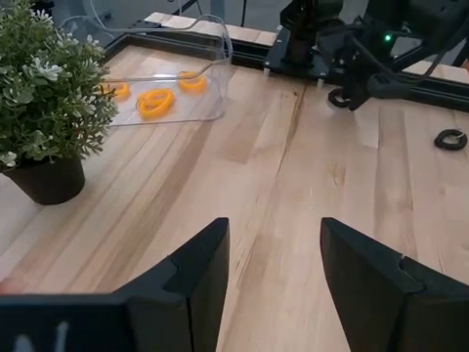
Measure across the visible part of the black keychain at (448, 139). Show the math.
Physical size ≈ 5.4 cm
Opposite edges: (435, 139), (467, 139)
Apparent size = 467 - 435 = 32 px
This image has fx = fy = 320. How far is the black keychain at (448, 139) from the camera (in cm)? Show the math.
Distance from the camera = focal length × physical size / apparent size = 320 × 5.4 / 32 = 54.0 cm
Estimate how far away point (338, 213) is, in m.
0.402
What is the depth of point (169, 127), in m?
0.497
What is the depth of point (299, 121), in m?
0.527
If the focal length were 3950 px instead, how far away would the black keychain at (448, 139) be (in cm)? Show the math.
Distance from the camera = focal length × physical size / apparent size = 3950 × 5.4 / 32 = 666.6 cm
